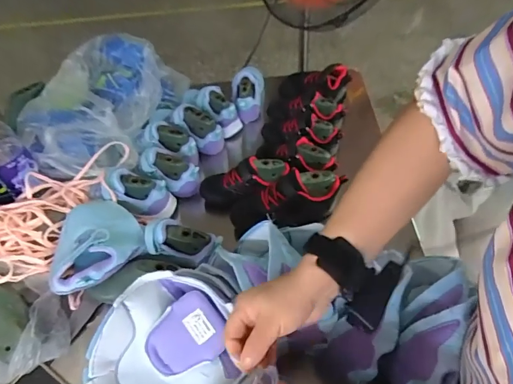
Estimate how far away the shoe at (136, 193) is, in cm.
64.4
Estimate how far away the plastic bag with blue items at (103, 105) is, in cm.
71.4
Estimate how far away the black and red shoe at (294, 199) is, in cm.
63.1
